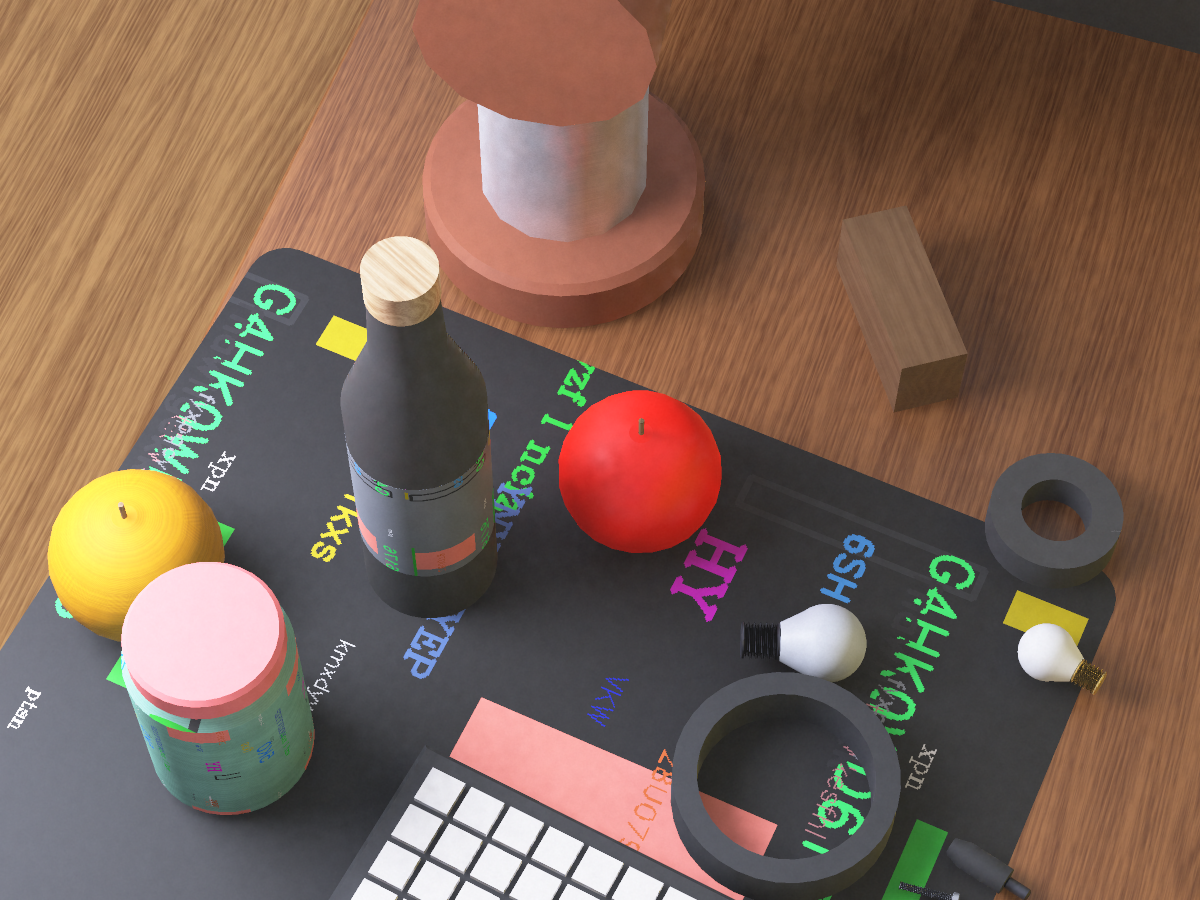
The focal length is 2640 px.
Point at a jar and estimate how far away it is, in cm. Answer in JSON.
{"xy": [217, 687], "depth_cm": 104.2}
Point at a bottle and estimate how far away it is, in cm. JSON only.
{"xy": [418, 442], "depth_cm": 105.6}
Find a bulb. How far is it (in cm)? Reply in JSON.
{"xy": [811, 642], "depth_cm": 114.1}
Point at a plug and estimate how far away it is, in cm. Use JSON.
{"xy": [985, 868], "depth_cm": 110.8}
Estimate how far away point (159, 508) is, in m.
1.13
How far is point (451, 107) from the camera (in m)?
1.33
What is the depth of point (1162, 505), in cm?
121.2
